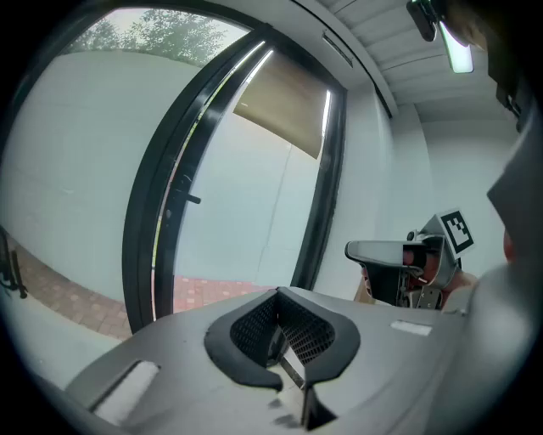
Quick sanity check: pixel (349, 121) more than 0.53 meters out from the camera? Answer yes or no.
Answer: Yes.
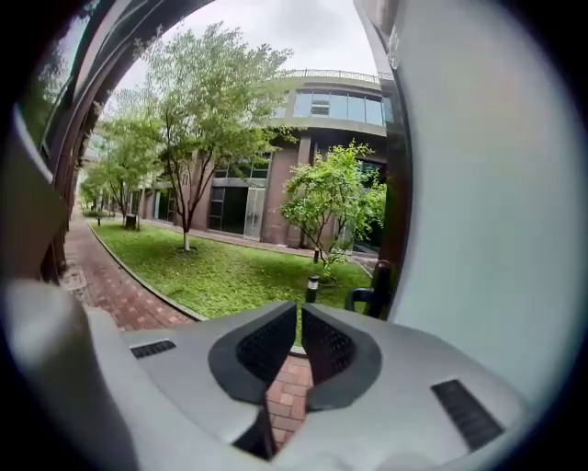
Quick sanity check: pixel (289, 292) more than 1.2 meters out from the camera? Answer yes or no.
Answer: Yes.
